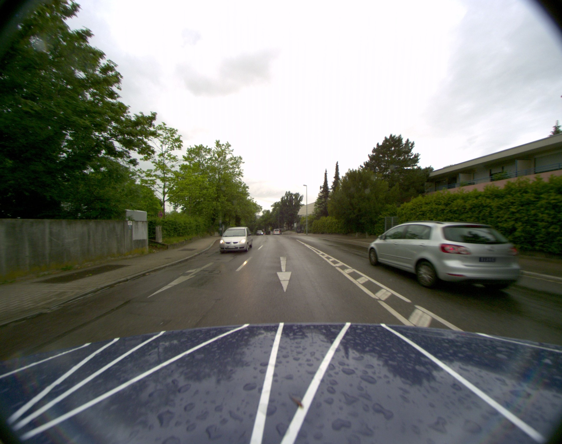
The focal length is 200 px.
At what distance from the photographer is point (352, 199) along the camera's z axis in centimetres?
2046

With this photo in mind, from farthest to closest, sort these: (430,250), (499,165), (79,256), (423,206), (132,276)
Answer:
1. (499,165)
2. (423,206)
3. (79,256)
4. (132,276)
5. (430,250)

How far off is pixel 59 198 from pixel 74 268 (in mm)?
6100

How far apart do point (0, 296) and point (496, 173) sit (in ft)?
103

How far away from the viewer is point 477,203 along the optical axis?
9610mm

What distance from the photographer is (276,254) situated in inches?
431

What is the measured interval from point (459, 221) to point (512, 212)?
8.84 feet

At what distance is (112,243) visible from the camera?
8649 millimetres

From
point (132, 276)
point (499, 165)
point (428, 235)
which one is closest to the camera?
point (428, 235)

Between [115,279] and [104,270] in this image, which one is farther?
[104,270]

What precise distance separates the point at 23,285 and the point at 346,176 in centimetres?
2173

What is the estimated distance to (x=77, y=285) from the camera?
569 cm

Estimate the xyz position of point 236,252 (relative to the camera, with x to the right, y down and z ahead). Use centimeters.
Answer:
(-278, 173, 1190)

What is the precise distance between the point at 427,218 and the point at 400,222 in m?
2.98

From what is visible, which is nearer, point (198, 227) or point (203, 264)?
point (203, 264)

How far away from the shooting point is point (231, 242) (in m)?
11.5

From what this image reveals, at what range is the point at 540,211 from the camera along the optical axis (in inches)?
291

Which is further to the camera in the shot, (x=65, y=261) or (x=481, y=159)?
(x=481, y=159)

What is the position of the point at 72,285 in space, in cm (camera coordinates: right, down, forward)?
(-611, 178, 575)

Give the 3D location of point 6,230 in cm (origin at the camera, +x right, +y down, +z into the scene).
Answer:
(-749, 18, 536)

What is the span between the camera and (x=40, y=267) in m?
6.09

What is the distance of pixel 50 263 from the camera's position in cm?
635

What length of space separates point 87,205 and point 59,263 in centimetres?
750
